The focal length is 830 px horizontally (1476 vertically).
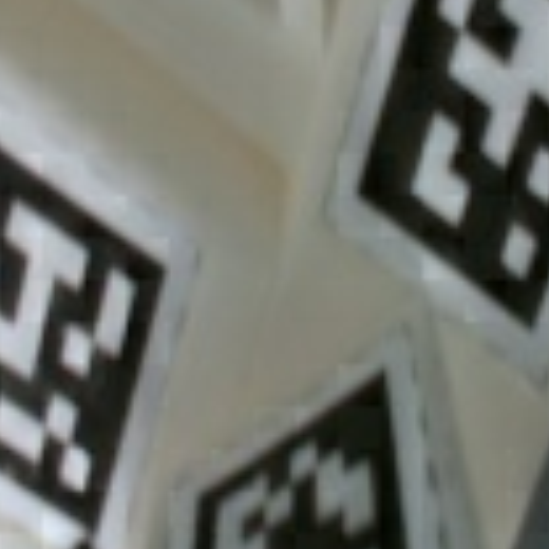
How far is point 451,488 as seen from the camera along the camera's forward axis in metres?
0.07

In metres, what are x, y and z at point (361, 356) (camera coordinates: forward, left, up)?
(0.083, -0.009, -0.005)

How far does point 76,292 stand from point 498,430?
0.145ft

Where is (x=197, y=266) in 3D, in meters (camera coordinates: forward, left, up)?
(0.084, 0.008, 0.000)

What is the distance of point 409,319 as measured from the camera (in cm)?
8.3

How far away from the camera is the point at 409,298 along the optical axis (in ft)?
0.28

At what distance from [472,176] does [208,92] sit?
1.09 inches

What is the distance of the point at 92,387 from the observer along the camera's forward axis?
3.46 inches

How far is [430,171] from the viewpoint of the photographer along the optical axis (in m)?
0.08

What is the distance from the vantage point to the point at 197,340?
86mm

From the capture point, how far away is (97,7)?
0.09 m

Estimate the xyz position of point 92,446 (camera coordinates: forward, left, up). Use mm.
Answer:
(90, 19, -10)

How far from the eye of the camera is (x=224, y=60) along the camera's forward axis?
0.285 feet

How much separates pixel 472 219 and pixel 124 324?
1.40 inches

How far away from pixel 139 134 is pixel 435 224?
0.03 metres

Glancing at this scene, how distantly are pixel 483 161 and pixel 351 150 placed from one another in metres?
0.01

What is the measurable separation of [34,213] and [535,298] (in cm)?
5.0

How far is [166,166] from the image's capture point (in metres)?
0.08
